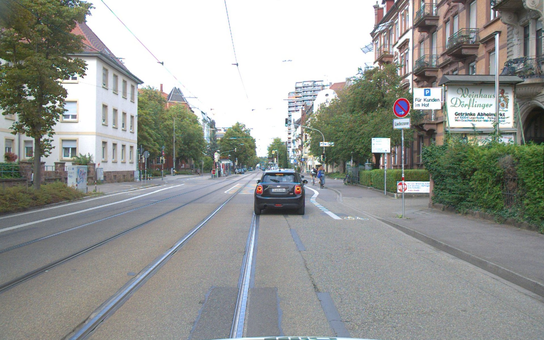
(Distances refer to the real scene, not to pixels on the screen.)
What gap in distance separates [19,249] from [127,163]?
38408 mm

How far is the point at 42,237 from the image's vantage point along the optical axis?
405 inches

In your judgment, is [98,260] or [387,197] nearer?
[98,260]

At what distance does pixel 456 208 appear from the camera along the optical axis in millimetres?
15165

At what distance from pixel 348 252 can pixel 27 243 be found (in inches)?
259

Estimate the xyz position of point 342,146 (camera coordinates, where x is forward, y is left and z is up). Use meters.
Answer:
(35.08, -5.07, 1.49)

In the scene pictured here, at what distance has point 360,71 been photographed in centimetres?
3552

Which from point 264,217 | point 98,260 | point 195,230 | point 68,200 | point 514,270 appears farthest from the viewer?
point 68,200

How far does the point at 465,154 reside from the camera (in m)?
14.1

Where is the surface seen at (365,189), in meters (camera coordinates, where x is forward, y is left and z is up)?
(30.38, -5.90, -1.43)

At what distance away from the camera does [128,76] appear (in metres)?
44.5

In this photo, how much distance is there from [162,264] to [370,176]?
25.3m

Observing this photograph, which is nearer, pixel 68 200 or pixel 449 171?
pixel 449 171

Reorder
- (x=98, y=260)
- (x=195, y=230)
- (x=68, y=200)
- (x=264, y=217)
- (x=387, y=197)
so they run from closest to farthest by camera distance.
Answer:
1. (x=98, y=260)
2. (x=195, y=230)
3. (x=264, y=217)
4. (x=68, y=200)
5. (x=387, y=197)

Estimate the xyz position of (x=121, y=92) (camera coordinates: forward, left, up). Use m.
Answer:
(43.79, 14.79, 6.79)

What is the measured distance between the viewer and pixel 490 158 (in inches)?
501

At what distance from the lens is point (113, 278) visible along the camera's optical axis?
6.30m

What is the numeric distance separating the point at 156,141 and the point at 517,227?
6918 centimetres

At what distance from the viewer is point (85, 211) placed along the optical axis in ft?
53.4

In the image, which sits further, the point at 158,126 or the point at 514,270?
the point at 158,126

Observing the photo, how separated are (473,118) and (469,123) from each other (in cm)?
23

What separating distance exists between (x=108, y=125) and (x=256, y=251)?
34.9 meters

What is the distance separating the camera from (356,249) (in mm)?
8992
